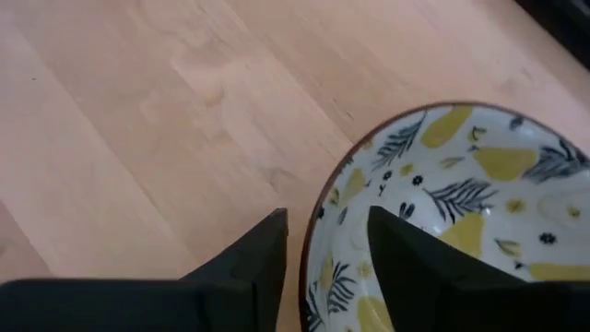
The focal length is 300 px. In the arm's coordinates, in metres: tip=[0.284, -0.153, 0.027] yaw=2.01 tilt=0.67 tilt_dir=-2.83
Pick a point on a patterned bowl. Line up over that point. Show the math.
Patterned bowl: at (461, 185)
Where the gripper would land: (311, 227)
Gap right in the picture ≈ 0.063 m
Gap up in the picture ≈ 0.016 m
Picture right, in the arm's axes = (cos(yaw), sin(yaw)) = (cos(2.01), sin(2.01)) = (-0.425, 0.905)
Picture up, in the arm's axes = (-sin(yaw), cos(yaw)) = (-0.905, -0.425)
Move = gap right × picture right + gap up × picture up = 0.063 × (-0.425, 0.905) + 0.016 × (-0.905, -0.425) = (-0.041, 0.050) m
New position = tip + move = (0.284, -0.153) + (-0.041, 0.050) = (0.243, -0.103) m
Distance to move = √((-0.041)² + 0.050²) = 0.065 m
Lined up to begin with (within 0.02 m)? 0.065 ≥ 0.02, so no
